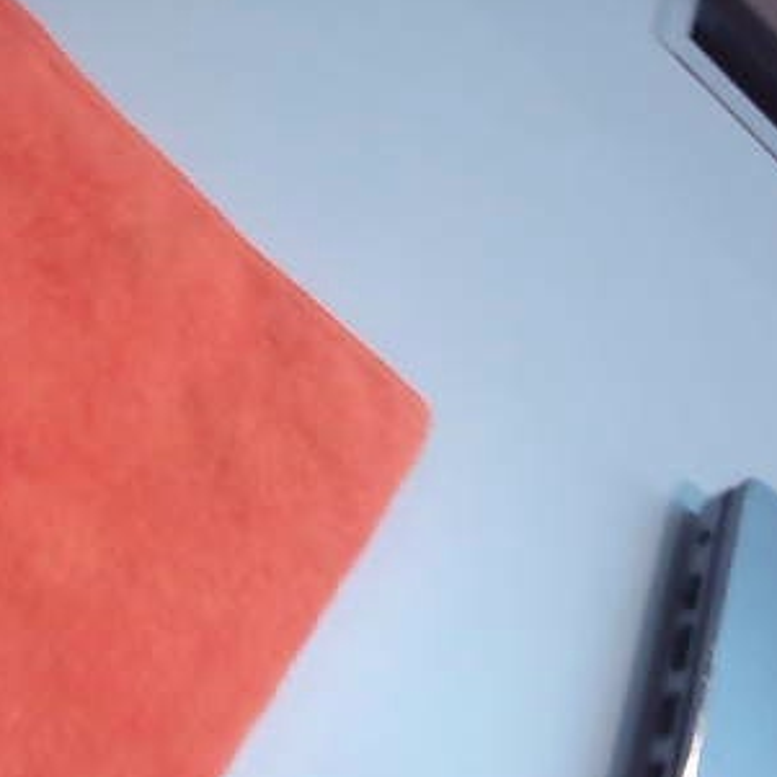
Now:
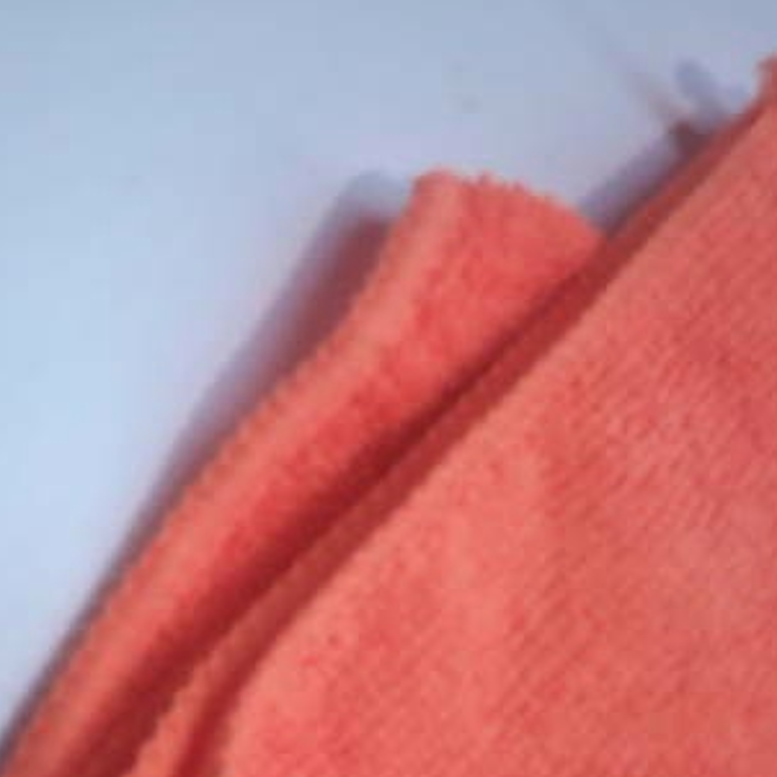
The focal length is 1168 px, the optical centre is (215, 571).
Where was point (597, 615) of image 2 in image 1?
out of view
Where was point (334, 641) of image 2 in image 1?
out of view
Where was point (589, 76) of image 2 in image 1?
out of view
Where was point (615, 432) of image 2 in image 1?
out of view
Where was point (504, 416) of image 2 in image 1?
out of view
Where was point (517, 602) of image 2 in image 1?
out of view
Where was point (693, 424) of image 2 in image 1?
out of view
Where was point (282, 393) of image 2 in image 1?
out of view
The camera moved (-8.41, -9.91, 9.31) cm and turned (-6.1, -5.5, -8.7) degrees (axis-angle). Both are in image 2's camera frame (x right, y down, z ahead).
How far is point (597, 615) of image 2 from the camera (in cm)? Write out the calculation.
Match in image 1: out of view, so can't triangulate
Depth by eye ~ 12.6 cm
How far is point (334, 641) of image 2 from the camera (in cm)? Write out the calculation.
Match in image 1: out of view, so can't triangulate
Depth by eye ~ 10.8 cm
